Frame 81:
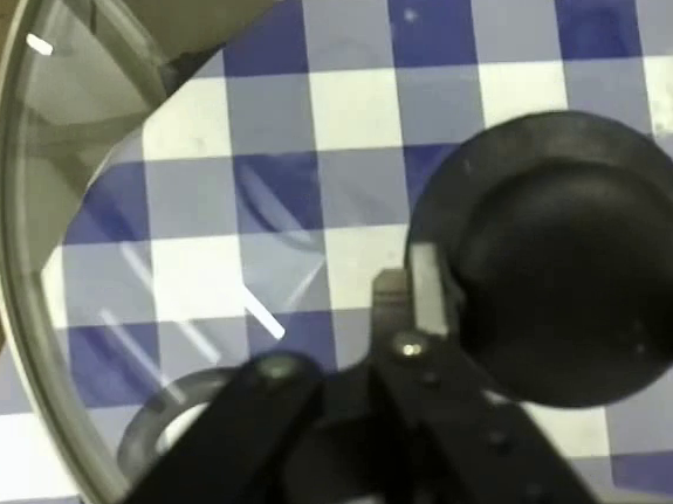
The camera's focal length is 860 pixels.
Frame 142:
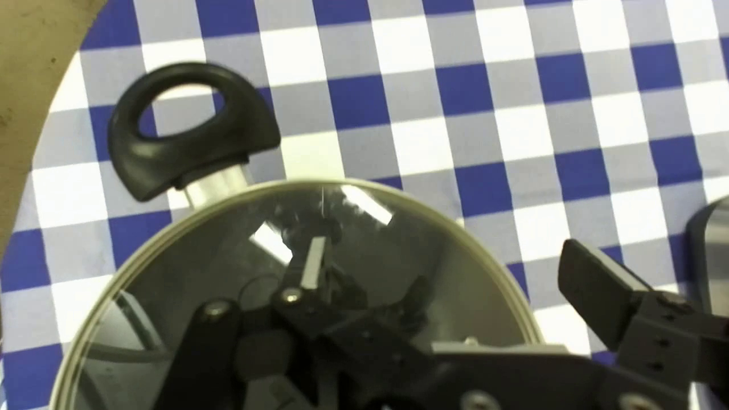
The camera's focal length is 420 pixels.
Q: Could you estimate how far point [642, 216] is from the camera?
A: 35.1 centimeters
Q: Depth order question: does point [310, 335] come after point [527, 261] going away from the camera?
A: nope
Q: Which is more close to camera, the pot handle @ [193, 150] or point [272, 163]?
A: the pot handle @ [193, 150]
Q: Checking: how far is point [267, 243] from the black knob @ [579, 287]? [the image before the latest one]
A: 30.0 centimeters
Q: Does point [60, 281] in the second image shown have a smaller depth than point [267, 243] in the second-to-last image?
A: yep
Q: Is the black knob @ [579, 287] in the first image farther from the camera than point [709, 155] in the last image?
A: nope
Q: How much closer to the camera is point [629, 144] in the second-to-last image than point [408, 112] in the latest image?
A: 16.9 centimeters
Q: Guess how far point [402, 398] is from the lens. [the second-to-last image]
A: 11.5 centimeters
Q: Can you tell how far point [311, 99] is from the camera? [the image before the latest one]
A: 44.2 centimeters
